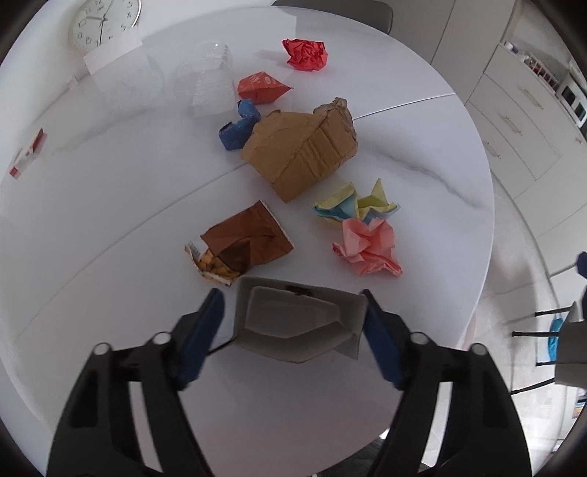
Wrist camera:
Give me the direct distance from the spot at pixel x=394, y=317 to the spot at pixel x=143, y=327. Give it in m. Approx. 0.163 metres
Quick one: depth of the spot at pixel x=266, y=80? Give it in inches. Approx. 7.8 inches
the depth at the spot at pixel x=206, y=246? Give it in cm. Approx. 14.1 centimetres
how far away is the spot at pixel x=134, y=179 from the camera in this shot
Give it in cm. Approx. 17.8 centimetres
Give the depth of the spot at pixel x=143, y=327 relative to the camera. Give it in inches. Approx. 5.2 inches
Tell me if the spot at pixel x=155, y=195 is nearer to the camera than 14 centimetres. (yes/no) No
